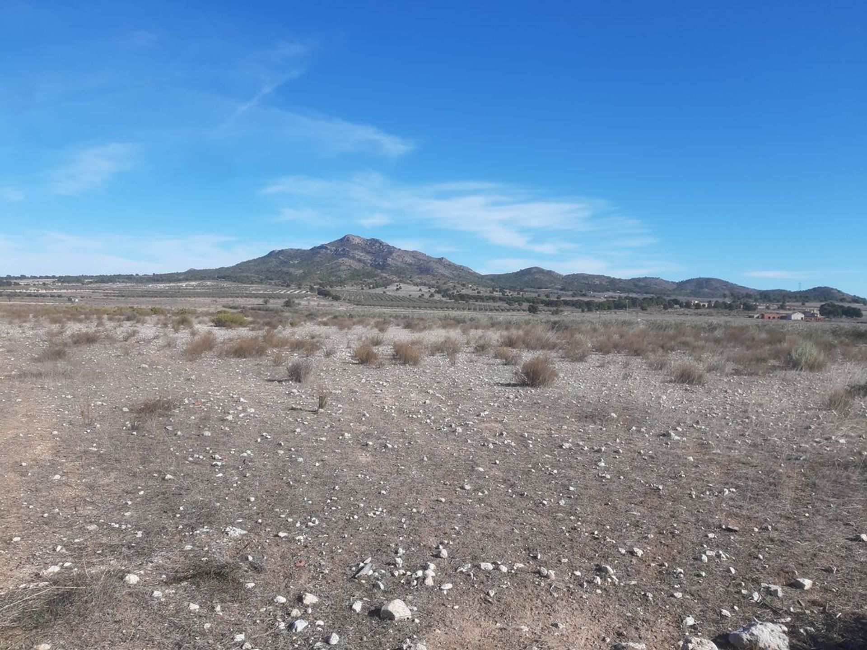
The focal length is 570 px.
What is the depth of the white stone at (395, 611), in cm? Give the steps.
Opposite edges: (379, 612), (411, 612)
Actual size ≈ 21.3 cm
Apparent size = 411 - 379 = 32 px
Distance from the camera = focal length * actual size / apparent size = 570 * 21.3 / 32 = 379.4 cm
